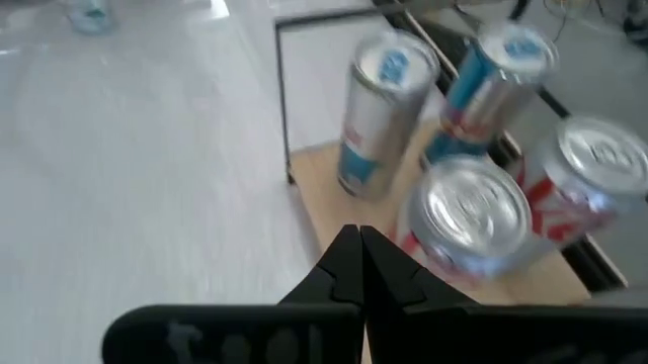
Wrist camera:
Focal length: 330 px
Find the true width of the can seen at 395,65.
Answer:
0.049 m
